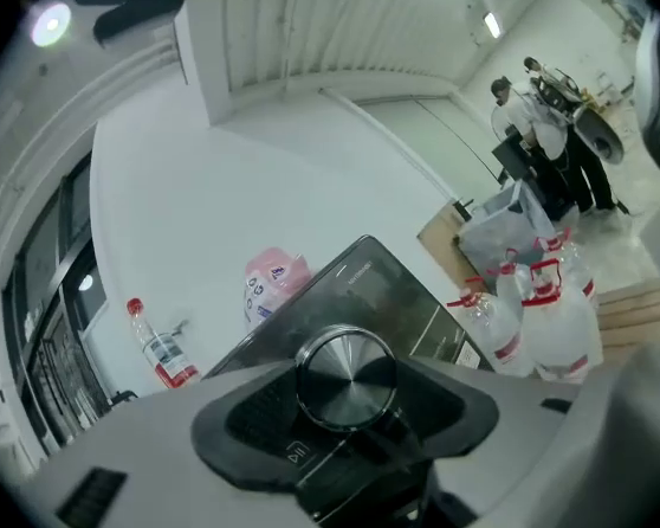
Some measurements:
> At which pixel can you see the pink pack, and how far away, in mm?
[272, 282], 362 millimeters
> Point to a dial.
[343, 374]
